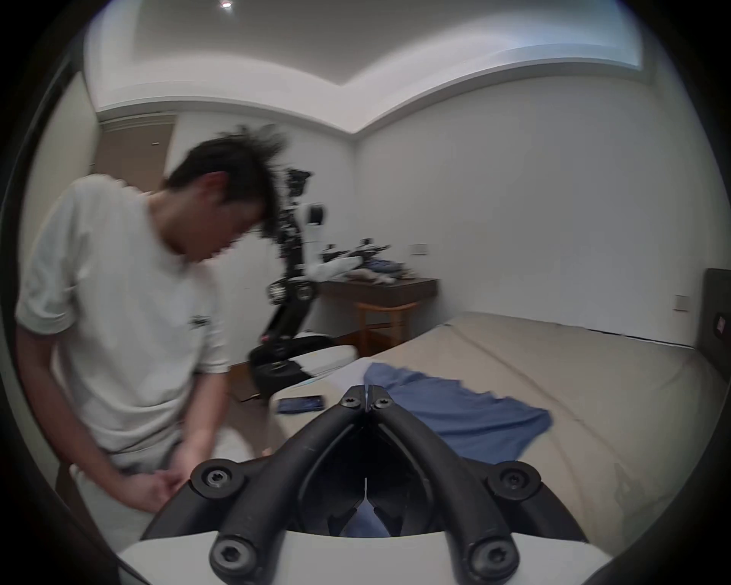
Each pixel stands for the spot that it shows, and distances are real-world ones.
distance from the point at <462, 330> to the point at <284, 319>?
104.1 cm.

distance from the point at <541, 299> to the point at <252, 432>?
203.7 cm.

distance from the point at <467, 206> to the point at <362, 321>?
118.9 cm.

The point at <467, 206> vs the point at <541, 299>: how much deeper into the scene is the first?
30.1 cm.

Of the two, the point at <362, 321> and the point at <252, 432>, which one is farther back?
The point at <362, 321>.

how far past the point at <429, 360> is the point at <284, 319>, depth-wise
39.2 cm.

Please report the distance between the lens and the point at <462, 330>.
115.3 cm.

